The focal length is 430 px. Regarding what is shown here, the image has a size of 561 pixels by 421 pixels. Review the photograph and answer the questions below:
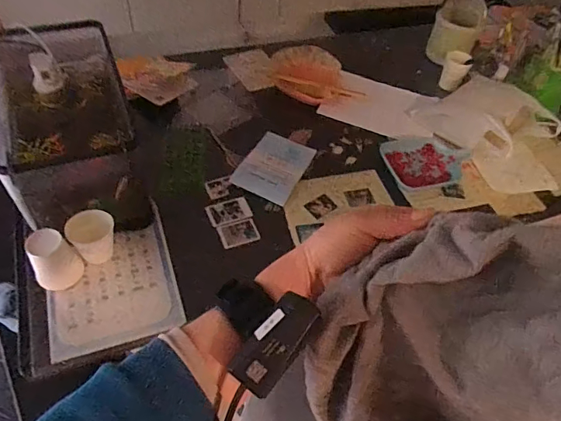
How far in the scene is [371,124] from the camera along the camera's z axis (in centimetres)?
113.9

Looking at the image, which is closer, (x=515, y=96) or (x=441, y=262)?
(x=441, y=262)

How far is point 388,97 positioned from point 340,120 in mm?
165

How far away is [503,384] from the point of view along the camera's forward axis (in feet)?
0.856

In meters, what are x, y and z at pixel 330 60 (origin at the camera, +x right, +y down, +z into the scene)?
(0.146, -0.431, 1.249)

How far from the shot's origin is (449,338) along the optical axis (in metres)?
0.294

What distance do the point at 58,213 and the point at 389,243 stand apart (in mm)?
654

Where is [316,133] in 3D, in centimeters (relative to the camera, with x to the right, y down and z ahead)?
(9.4, -19.8, 111.1)

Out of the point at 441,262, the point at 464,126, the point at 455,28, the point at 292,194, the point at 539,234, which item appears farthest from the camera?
the point at 455,28

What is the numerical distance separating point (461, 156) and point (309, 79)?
0.455 meters

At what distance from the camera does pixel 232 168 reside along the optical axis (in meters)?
1.006

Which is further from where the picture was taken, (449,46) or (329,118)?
(449,46)

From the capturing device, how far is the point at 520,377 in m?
0.254

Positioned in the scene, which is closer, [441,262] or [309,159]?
[441,262]

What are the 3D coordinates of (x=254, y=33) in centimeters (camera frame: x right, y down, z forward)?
(-12.4, -86.2, 210.4)

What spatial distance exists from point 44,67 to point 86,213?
38.4cm

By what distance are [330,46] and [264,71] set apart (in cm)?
32.5

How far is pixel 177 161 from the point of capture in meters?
0.969

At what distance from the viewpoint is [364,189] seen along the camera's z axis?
39.34 inches

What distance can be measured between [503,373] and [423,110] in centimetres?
101.3

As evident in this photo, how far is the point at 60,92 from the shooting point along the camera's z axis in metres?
1.003

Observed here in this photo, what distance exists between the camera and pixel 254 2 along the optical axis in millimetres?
2034

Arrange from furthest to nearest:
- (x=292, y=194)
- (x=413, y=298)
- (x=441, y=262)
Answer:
1. (x=292, y=194)
2. (x=413, y=298)
3. (x=441, y=262)
